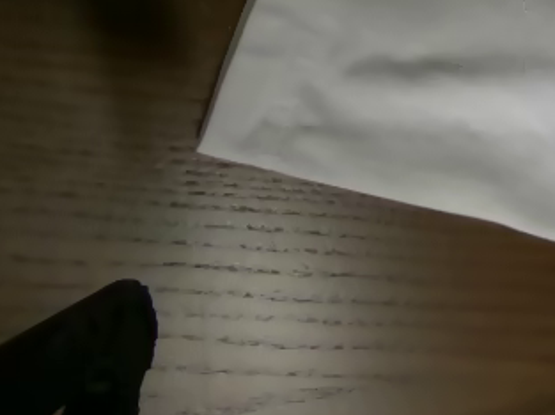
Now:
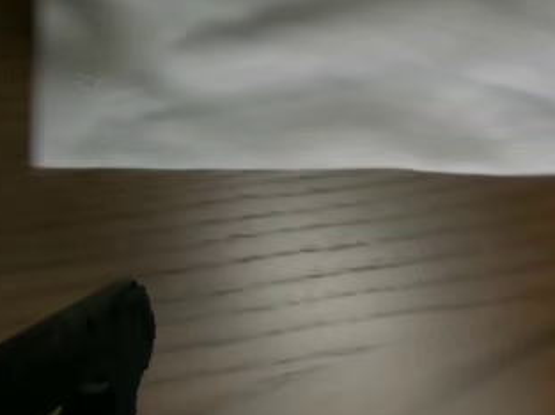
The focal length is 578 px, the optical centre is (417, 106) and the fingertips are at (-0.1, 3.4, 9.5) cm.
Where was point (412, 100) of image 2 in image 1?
[526, 165]
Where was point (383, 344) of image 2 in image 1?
[412, 378]
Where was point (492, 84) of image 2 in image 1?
out of view
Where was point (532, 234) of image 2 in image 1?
out of view
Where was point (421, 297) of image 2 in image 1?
[458, 341]
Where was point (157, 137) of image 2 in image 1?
[304, 148]
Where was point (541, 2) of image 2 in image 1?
out of view
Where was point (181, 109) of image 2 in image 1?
[334, 128]
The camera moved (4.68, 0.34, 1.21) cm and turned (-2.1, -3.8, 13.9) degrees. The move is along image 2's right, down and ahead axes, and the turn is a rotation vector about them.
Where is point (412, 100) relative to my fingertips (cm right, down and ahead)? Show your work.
Match in image 1: (526, 165)
Lens distortion: small
Corrected for the turn = (526, 165) rotated by (2.1, 3.8, -13.9) degrees = (574, 112)
Shift in x = 574 − 412 = 162 px
Pixels from centre = 574 − 417 = 157 px
Depth = (focal length × move right − pixels from centre × move ahead) / shift = (578 × 4.68 − 157 × 1.21) / 162 = (2705.04 − 189.97) / 162 = 2515.07 / 162 = 15.5 cm
Right of the camera = (x − centre x) × depth / focal length = (412 − 417) × 15.5 / 578 = -0.1 cm
Down from the camera = (y − centre y) × depth / focal length = (100 − 106) × 15.5 / 578 = -0.2 cm
Offset = (right, down, depth) − fingertips = (-0.1, -0.2, 15.5) − (-0.1, 3.4, 9.5) = (0.0, -3.6, 6.0) cm
Would closing now pinch that exact spot? no
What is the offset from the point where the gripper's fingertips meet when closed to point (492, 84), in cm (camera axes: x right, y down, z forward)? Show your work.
Match in image 1: out of view, so can't triangulate
Depth by eye ≈ 16.1 cm
Right of the camera = (x − centre x) × depth / focal length = (492 − 417) × 16.1 / 578 = 2.1 cm
Down from the camera = (y − centre y) × depth / focal length = (84 − 106) × 16.1 / 578 = -0.6 cm
Offset = (right, down, depth) − fingertips = (2.1, -0.6, 16.1) − (-0.1, 3.4, 9.5) = (2.2, -4.0, 6.6) cm
Would closing now pinch that exact spot? no
